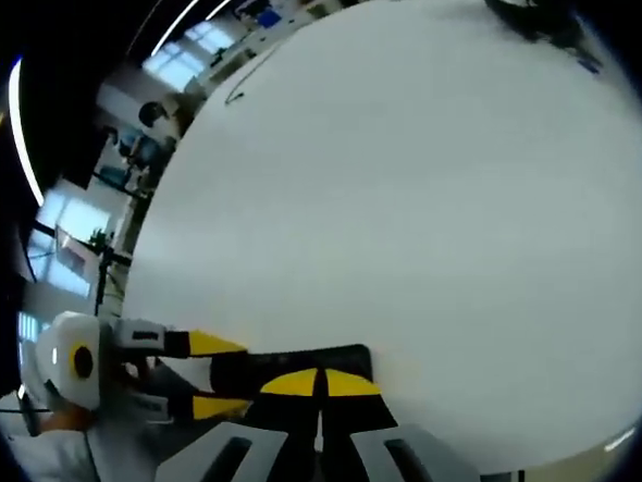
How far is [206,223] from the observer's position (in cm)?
31.2

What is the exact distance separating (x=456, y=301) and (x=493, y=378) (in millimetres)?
52

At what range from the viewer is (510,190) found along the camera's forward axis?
112mm

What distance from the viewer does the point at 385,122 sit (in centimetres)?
19.1

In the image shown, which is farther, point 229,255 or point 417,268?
point 229,255

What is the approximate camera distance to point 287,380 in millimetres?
82

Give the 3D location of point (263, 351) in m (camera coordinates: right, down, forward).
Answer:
(-0.048, 0.091, 0.171)

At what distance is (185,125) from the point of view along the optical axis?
163.7 cm

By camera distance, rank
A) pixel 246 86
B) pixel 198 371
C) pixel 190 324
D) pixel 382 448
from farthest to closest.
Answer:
pixel 246 86 → pixel 190 324 → pixel 198 371 → pixel 382 448

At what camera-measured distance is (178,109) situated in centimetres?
151.2

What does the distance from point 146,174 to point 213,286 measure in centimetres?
216.9

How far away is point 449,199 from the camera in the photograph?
0.14 meters

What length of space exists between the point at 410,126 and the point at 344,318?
16.8 cm

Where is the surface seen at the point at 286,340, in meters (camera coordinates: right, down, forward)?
(-0.026, 0.076, 0.164)

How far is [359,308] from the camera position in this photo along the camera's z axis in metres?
0.14

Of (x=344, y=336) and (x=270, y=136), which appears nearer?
(x=344, y=336)

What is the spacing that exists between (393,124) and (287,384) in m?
0.21

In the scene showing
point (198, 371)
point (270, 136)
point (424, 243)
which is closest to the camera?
point (424, 243)

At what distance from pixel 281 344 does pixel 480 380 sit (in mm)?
143

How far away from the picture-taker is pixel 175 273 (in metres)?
0.32

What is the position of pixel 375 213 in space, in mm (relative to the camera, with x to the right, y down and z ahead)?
(40, -20, 163)

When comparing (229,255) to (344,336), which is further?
(229,255)

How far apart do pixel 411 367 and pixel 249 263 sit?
172 mm
